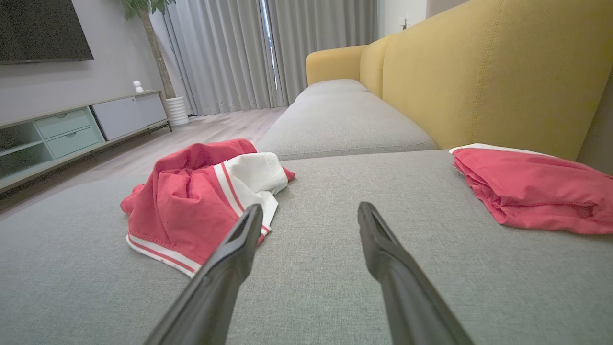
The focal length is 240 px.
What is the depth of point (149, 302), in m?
0.212
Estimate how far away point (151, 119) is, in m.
2.556
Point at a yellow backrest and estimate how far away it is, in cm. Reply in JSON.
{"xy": [496, 68], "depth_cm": 48.2}
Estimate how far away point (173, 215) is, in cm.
23.3
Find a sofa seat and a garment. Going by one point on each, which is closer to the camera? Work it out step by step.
Sofa seat: at (339, 122), depth: about 75.6 cm
Garment: at (216, 178), depth: about 27.4 cm
Comparison: 27.4 < 75.6
Closer to the camera: garment
